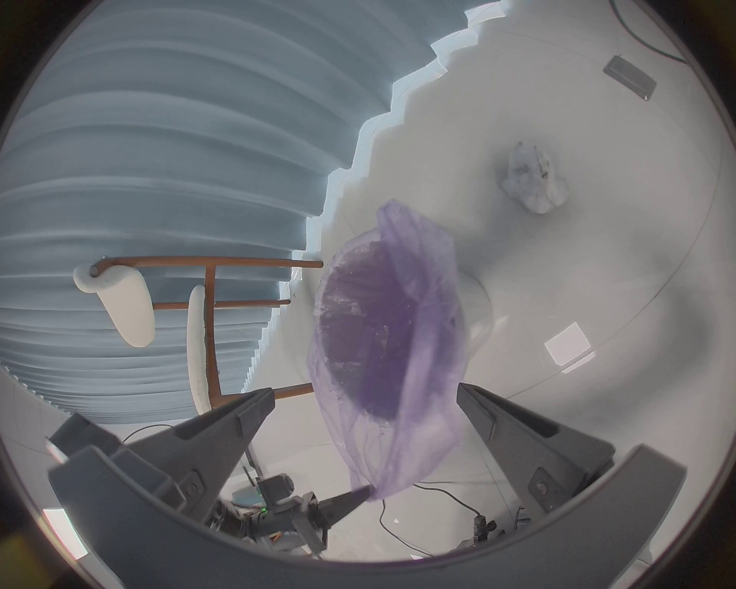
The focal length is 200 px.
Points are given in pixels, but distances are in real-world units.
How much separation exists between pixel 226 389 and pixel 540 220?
264.2cm

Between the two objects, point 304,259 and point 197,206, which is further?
point 304,259

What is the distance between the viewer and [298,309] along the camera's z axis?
870 millimetres

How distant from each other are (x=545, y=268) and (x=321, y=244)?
0.681m

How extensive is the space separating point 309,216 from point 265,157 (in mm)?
255

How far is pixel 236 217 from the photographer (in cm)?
57.0

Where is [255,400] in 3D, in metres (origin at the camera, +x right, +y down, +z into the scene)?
(-0.049, 0.046, 0.073)

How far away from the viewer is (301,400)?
87.6 cm

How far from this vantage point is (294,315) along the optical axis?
35.63 inches

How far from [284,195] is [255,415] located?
65.5 centimetres

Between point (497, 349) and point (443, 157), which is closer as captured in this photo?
point (497, 349)

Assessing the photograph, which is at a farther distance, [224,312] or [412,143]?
[224,312]

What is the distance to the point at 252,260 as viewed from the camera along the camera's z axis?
0.552 m

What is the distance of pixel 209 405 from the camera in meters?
0.315

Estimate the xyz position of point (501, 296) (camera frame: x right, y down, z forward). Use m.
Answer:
(0.245, 0.004, 0.320)

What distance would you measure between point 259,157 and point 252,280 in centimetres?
54.3

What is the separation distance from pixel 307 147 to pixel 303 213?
0.755 ft

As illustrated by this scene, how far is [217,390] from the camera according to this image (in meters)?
0.360

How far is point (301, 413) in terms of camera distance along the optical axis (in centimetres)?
88.5

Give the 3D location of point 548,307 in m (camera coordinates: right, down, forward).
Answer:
(0.303, 0.021, 0.259)

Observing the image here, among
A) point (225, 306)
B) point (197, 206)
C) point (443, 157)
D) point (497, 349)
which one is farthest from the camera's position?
point (225, 306)

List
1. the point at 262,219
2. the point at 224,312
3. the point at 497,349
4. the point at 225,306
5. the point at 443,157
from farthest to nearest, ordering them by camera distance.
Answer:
the point at 224,312
the point at 225,306
the point at 262,219
the point at 443,157
the point at 497,349

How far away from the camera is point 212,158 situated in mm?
385
